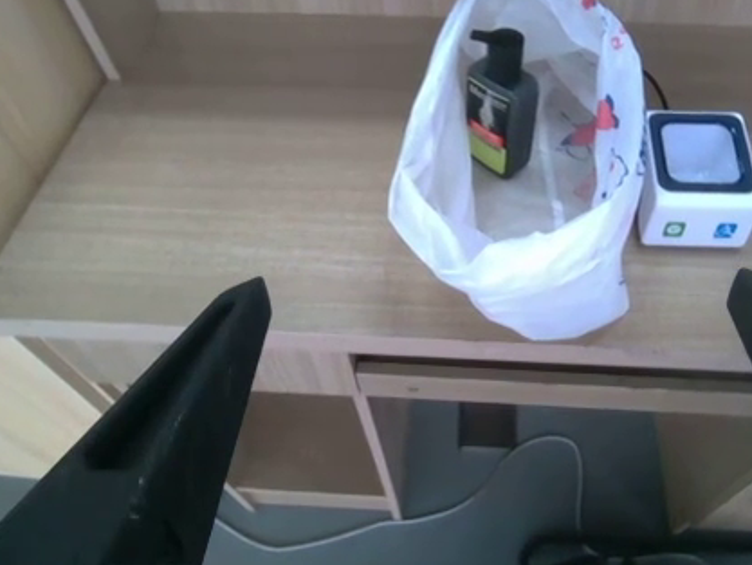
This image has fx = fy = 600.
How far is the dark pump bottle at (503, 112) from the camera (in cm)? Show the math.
Actual size ≈ 13.4 cm
Edges: (503, 29), (503, 177)
Size in pixels = 177 - 29 = 148 px
Distance from the camera = focal length · actual size / size in pixels = 600 · 13.4 / 148 = 54.3 cm
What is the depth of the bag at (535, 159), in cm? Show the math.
Actual size ≈ 18.7 cm
Edges: (402, 144), (642, 171)
Size in pixels = √((642 - 402)² + (171 - 144)²) = 242 px
Distance from the camera = focal length · actual size / size in pixels = 600 · 18.7 / 242 = 46.4 cm
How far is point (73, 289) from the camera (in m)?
0.522
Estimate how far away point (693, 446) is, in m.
0.997
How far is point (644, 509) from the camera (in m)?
1.117
